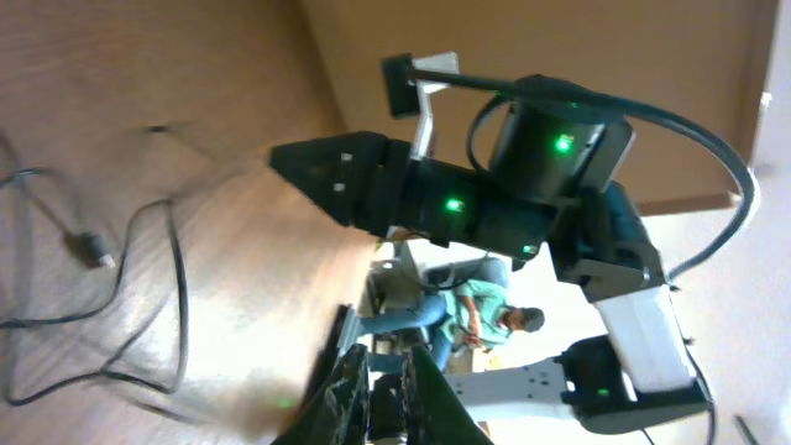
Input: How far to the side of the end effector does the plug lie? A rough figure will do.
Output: 24 centimeters to the left.
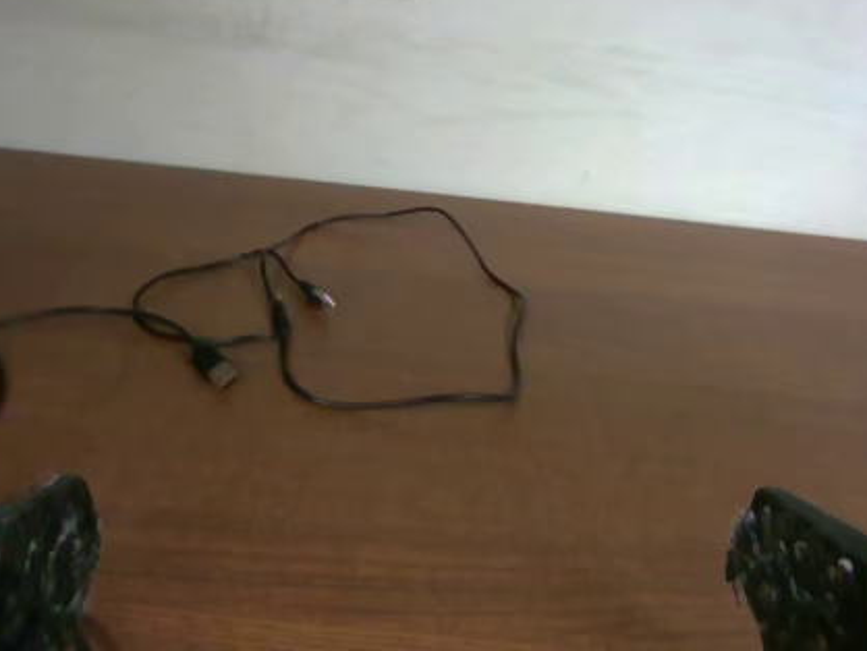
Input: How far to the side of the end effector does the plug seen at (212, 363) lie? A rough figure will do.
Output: 13 centimeters to the left.
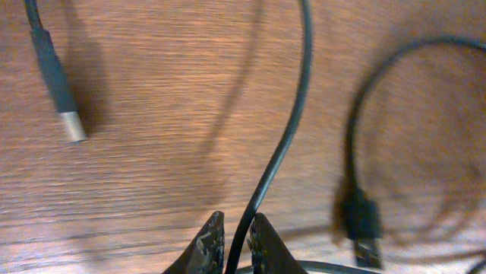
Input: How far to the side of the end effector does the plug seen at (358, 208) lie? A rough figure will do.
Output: 6 centimeters to the right.
